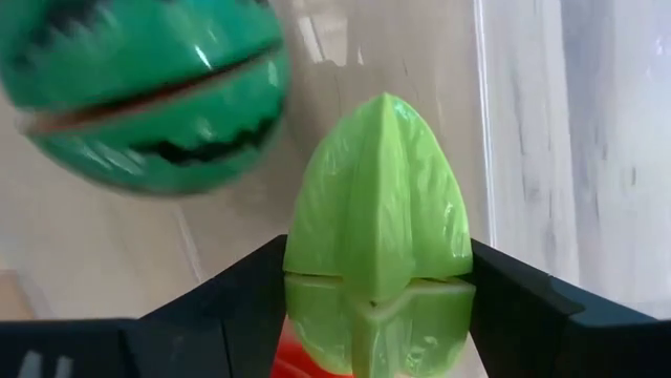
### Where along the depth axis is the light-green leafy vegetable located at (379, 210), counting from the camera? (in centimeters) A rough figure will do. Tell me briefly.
Close to 8 cm.

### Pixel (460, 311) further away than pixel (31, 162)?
no

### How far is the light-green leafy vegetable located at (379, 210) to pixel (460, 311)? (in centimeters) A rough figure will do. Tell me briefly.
~3 cm

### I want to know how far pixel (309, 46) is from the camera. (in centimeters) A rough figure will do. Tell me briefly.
Pixel (309, 46) sits about 11 cm away.

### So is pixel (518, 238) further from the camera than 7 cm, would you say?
yes

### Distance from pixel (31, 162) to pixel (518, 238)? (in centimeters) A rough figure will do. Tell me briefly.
It's about 18 cm.

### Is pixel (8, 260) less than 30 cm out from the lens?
yes

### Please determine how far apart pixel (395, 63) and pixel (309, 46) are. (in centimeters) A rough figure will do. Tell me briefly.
They're about 3 cm apart.

